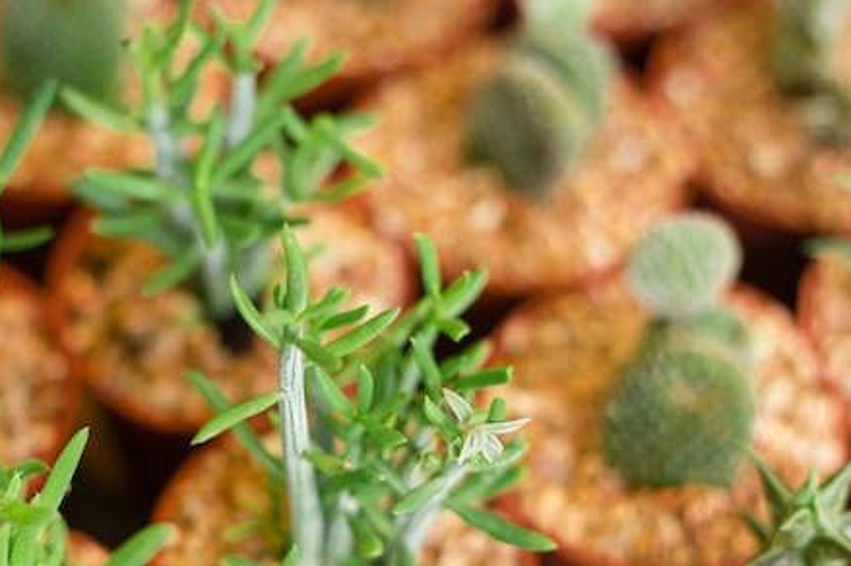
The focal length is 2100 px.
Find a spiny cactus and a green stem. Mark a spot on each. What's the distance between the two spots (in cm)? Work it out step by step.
Spiny cactus: at (681, 363), depth ≈ 34.8 cm
Green stem: at (301, 470), depth ≈ 30.5 cm
Offset in the image plane ≈ 6.6 cm
Depth offset = 34.8 − 30.5 = 4.3 cm
Total distance = √(offset in the image plane² + depth offset²) = √(6.6² + 4.3²) = 7.9 cm
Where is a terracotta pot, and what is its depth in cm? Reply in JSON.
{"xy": [630, 522], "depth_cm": 35.3}
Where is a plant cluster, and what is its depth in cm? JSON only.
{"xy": [373, 433], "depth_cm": 29.0}
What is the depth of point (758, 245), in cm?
40.4
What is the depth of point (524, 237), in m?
0.396
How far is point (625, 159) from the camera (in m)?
0.408
